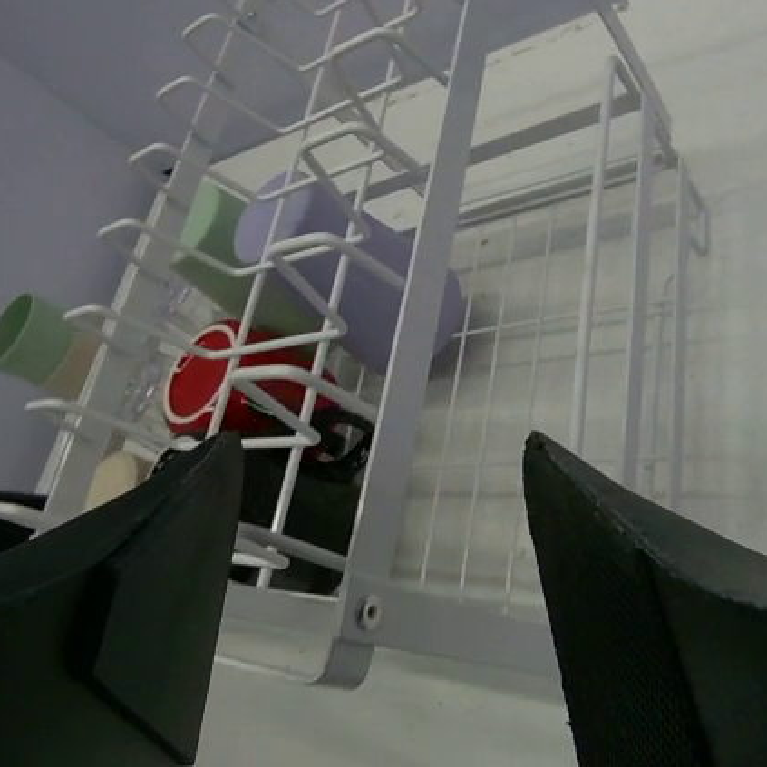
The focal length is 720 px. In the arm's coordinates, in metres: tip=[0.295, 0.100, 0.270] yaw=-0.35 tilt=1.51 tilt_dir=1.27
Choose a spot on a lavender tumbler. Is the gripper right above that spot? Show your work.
Lavender tumbler: pixel (368, 303)
Spot straight below the gripper: (746, 642)
Offset right in the picture ≈ -0.126 m
Offset up in the picture ≈ 0.183 m
Picture right, in the arm's axes = (cos(yaw), sin(yaw)) = (cos(-0.35), sin(-0.35)) = (0.939, -0.343)
Picture up, in the arm's axes = (-sin(yaw), cos(yaw)) = (0.343, 0.939)
Move = offset right × picture right + offset up × picture up = -0.126 × (0.939, -0.343) + 0.183 × (0.343, 0.939) = (-0.056, 0.215) m
Target = tip + move = (0.295, 0.100) + (-0.056, 0.215) = (0.239, 0.315) m
Distance to move = √((-0.056)² + 0.215²) = 0.222 m
Lined up (within 0.02 m)? 0.222 ≥ 0.02, so no
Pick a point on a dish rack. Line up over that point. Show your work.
Dish rack: pixel (437, 568)
Spot straight below the gripper: (746, 642)
Offset right in the picture ≈ -0.162 m
Offset up in the picture ≈ 0.064 m
Picture right, in the arm's axes = (cos(yaw), sin(yaw)) = (cos(-0.35), sin(-0.35)) = (0.939, -0.343)
Picture up, in the arm's axes = (-sin(yaw), cos(yaw)) = (0.343, 0.939)
Move = offset right × picture right + offset up × picture up = -0.162 × (0.939, -0.343) + 0.064 × (0.343, 0.939) = (-0.130, 0.116) m
Target = tip + move = (0.295, 0.100) + (-0.130, 0.116) = (0.165, 0.216) m
Distance to move = √((-0.130)² + 0.116²) = 0.174 m
Already lined up (within 0.02 m)? 0.174 ≥ 0.02, so no
